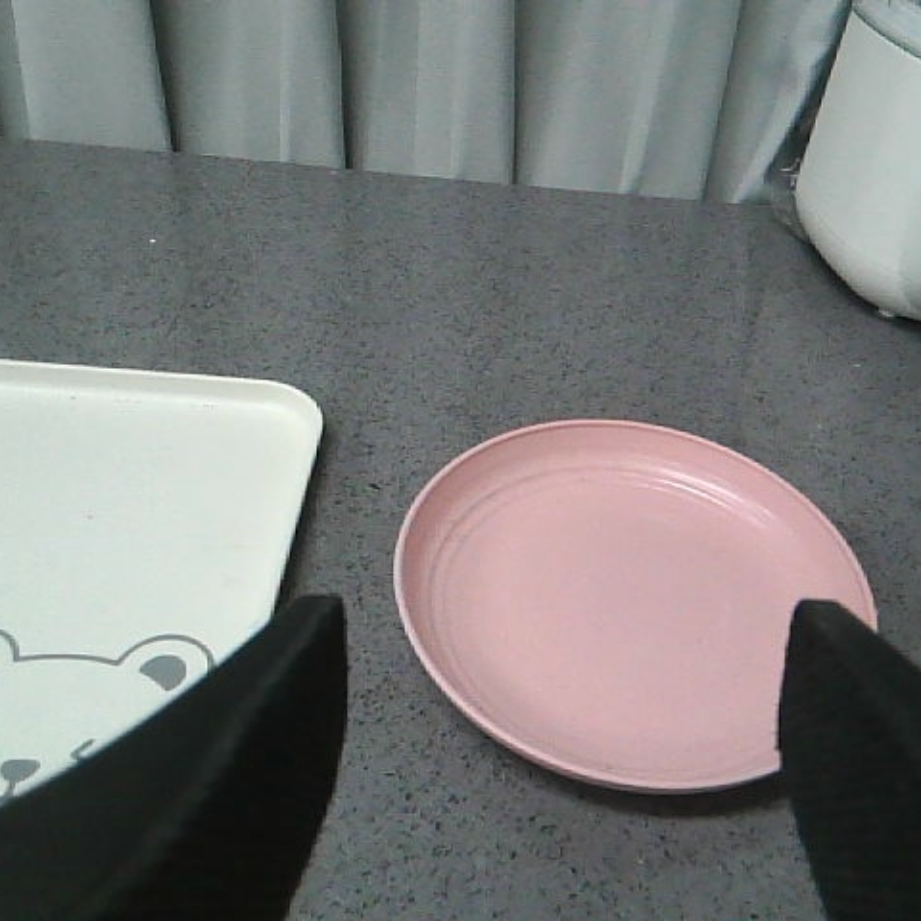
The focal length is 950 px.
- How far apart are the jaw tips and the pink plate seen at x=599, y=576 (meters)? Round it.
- about 0.30m
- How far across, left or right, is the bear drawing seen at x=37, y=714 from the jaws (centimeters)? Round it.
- 18cm left
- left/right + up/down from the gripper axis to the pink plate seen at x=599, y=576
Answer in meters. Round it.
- 0.02m right, 0.14m down
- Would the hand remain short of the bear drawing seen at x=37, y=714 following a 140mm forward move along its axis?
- yes
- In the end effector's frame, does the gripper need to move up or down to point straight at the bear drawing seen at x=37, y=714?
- down
